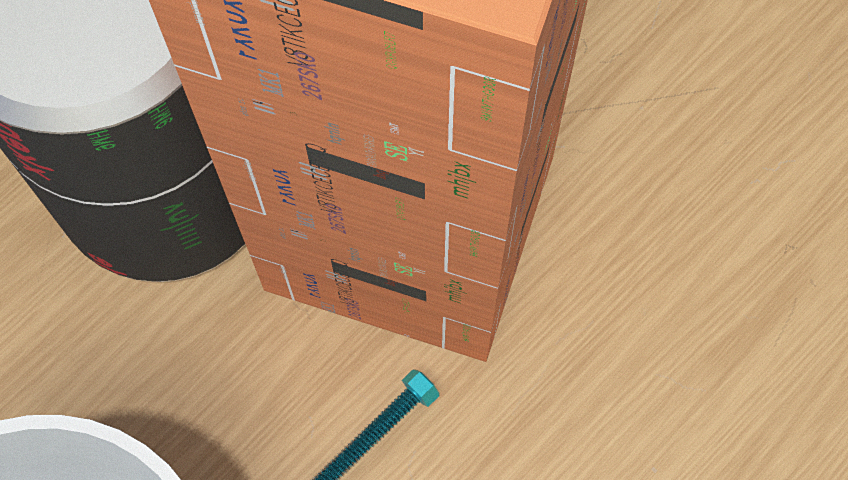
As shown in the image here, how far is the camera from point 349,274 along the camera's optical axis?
1.227 feet

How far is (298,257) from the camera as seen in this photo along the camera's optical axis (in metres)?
0.375

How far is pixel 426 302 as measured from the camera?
0.375 metres

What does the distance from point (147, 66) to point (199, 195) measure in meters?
0.063

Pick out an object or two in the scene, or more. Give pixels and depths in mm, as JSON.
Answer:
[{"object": "bolt", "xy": [383, 423], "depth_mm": 403}]

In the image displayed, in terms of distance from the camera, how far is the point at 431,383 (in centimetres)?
40.4

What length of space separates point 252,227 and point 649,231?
0.127m

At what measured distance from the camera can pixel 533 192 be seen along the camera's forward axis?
37.2 cm

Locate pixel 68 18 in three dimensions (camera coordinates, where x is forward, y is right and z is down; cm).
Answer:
(31.5, -7.7, -4.8)

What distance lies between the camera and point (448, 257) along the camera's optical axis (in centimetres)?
33.2

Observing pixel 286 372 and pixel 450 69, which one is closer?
pixel 450 69

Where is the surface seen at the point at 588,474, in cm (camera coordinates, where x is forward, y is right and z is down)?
(40.5, 4.6, 6.6)

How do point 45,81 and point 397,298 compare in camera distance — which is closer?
point 45,81

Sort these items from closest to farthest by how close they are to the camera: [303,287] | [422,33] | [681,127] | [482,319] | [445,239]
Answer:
[422,33]
[445,239]
[482,319]
[303,287]
[681,127]

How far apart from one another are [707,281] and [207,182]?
151 millimetres

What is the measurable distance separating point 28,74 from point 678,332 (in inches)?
7.91

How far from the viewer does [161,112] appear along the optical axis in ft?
1.041

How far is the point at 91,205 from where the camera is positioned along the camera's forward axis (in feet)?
1.169
